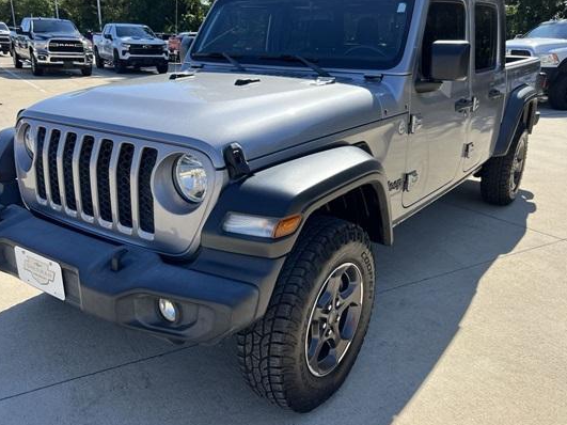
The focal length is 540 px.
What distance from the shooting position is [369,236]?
113 inches

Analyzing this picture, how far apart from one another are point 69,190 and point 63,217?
0.44ft

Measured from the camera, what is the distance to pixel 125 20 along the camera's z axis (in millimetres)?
43194

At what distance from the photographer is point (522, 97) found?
4.93 metres

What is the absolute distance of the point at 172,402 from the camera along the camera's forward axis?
253 centimetres

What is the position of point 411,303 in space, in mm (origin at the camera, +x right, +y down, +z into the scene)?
(819, 583, 3481)

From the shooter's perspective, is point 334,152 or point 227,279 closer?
point 227,279

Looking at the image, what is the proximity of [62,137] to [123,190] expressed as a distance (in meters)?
0.46

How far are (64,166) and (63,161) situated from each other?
2cm

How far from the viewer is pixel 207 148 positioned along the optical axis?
202 cm

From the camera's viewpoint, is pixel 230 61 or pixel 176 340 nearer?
pixel 176 340

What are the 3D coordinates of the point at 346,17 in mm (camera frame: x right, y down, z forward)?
(384, -1191, 3276)

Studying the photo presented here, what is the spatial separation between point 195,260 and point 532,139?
8352 millimetres

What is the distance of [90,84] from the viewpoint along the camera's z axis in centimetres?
1492

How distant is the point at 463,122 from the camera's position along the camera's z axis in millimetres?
3873

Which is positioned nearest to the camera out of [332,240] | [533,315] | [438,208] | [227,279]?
[227,279]

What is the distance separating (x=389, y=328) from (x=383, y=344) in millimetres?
177

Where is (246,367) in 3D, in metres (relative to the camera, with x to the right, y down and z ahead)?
(-0.16, 0.65, 2.25)

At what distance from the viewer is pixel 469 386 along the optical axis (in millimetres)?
2715

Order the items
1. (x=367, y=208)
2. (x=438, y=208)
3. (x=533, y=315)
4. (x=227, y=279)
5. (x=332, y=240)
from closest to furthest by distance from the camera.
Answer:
1. (x=227, y=279)
2. (x=332, y=240)
3. (x=367, y=208)
4. (x=533, y=315)
5. (x=438, y=208)

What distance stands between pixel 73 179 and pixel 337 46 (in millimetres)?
1758

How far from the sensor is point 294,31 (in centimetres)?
341

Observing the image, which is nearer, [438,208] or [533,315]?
[533,315]
